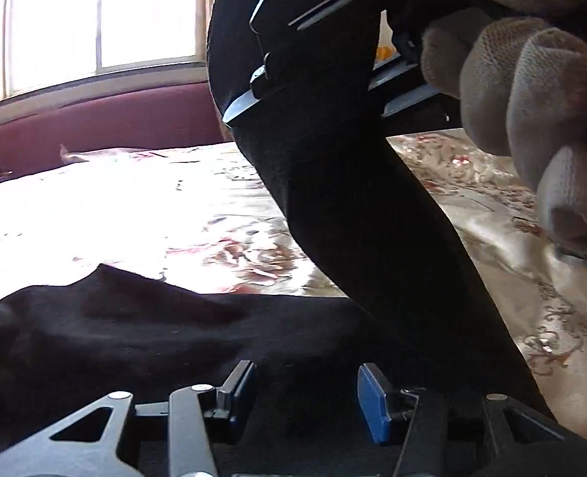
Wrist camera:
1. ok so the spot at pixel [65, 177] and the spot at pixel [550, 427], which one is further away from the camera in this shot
spot at pixel [65, 177]
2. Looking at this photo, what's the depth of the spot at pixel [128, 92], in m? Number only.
1.90
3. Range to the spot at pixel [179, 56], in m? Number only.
2.06
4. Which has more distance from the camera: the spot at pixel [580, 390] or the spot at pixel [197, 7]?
spot at pixel [197, 7]
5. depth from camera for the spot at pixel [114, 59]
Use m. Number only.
1.92
